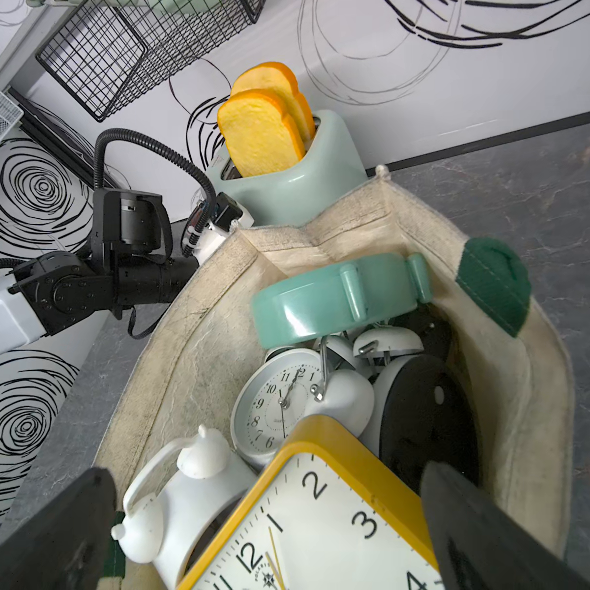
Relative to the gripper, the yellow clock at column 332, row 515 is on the right.
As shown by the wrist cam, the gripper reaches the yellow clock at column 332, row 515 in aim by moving down.
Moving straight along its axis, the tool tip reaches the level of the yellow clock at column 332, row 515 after 0.033 m.
